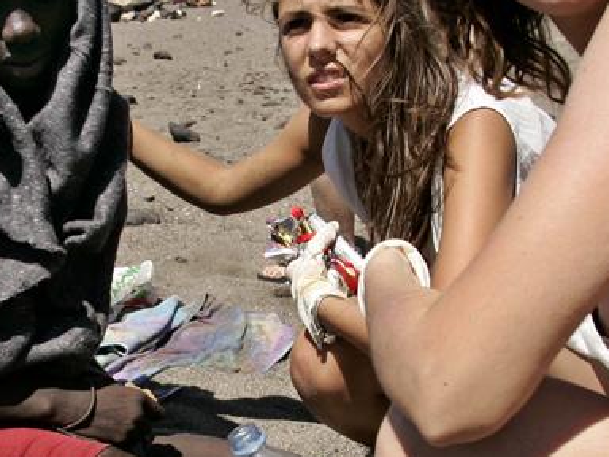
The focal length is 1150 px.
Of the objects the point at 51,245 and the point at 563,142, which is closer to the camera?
the point at 563,142

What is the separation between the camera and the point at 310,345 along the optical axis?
8.89 ft

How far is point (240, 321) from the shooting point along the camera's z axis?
3.82 m

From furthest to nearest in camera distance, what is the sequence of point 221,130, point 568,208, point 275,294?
point 221,130
point 275,294
point 568,208

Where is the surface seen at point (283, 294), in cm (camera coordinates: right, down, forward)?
(-8, 23, 415)

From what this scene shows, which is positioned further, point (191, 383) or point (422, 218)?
point (191, 383)

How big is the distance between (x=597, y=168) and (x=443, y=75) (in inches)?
41.7

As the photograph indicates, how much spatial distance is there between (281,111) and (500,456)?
598 centimetres

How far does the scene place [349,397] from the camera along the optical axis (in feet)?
8.59

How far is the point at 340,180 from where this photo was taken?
283 cm

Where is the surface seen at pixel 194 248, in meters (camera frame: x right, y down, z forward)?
(-0.45, 0.08, 4.71)

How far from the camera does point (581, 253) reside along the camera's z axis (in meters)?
1.42

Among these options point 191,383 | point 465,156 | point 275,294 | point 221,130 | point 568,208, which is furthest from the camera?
point 221,130

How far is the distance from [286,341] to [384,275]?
1.85 m

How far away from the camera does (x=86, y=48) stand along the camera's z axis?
2.49m

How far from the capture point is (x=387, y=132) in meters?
2.47

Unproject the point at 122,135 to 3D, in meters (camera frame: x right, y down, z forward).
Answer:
(-0.42, -0.22, 2.68)

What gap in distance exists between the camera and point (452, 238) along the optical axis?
2.23 meters

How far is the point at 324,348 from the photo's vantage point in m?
2.59

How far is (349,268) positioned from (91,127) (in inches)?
25.8

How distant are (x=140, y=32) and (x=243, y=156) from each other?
28.3 feet

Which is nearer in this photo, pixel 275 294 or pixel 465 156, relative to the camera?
pixel 465 156

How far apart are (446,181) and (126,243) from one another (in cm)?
261
